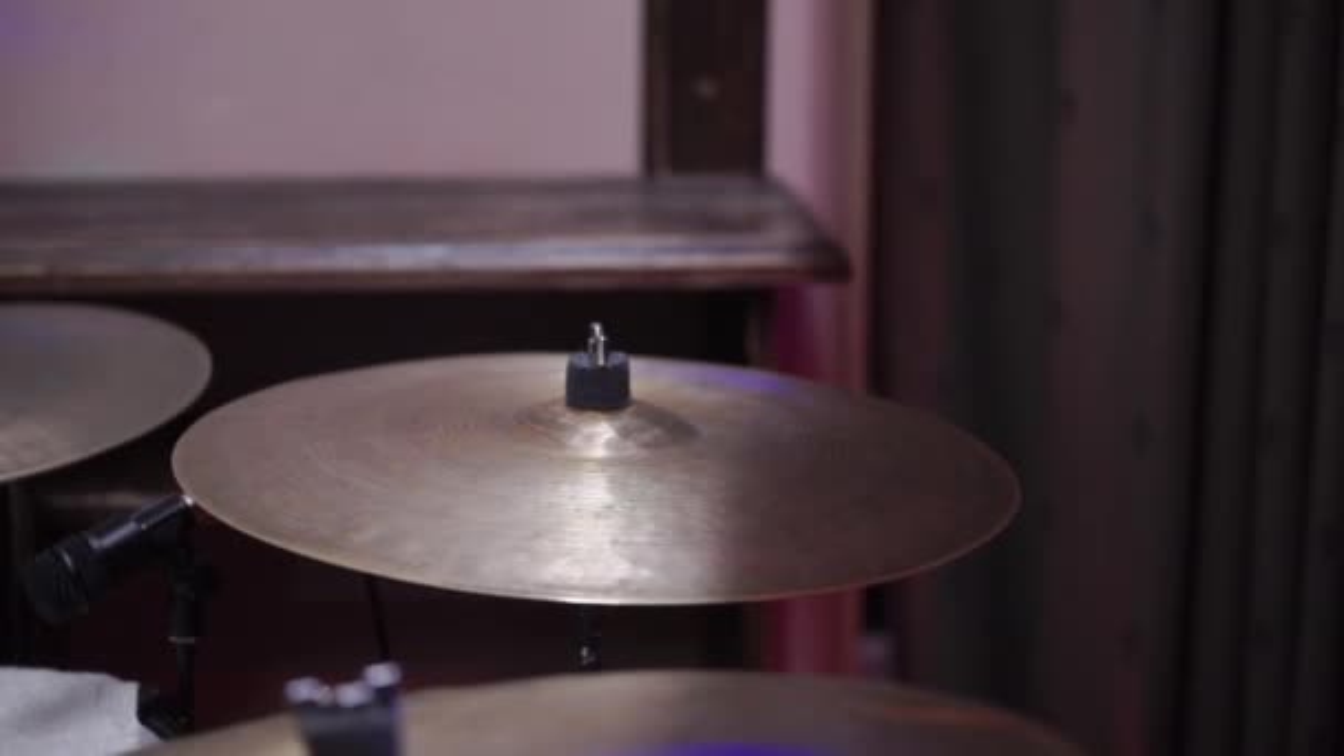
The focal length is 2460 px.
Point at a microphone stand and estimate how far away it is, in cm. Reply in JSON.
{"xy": [182, 639], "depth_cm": 147.2}
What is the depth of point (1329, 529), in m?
1.725
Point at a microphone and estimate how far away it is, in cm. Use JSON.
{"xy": [102, 558], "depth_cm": 141.5}
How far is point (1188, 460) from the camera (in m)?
1.910
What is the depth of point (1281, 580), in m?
1.801
